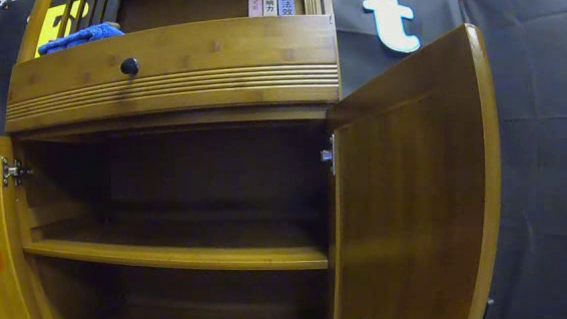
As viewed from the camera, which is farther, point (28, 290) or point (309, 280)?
point (309, 280)

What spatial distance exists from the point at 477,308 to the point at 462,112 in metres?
0.112

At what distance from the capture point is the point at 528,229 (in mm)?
777

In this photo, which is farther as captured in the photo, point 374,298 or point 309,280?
point 309,280

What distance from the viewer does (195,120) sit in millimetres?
427

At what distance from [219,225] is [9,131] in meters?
0.491

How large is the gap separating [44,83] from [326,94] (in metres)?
0.462

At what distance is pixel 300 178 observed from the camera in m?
0.813

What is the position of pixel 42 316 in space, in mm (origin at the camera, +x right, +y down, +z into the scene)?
(-476, 337, 425)

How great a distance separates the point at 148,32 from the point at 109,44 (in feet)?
0.227

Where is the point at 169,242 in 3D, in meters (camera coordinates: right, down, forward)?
(-0.203, 0.164, 0.527)

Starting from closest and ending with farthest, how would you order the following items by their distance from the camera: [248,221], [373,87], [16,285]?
[373,87], [16,285], [248,221]

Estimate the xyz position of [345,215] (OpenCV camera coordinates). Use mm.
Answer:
(73, 73, 365)

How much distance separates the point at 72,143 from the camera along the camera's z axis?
631 millimetres

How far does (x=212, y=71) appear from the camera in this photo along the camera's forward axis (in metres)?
0.416

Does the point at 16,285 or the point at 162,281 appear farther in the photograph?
the point at 162,281

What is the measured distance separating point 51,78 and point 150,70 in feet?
0.650

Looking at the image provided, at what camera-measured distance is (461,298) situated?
13.5 centimetres

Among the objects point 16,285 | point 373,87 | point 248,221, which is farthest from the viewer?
point 248,221

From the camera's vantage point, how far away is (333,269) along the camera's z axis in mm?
399

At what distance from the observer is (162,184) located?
2.643 ft

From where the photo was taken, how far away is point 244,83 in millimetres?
415

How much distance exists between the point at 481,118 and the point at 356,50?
1.023 metres
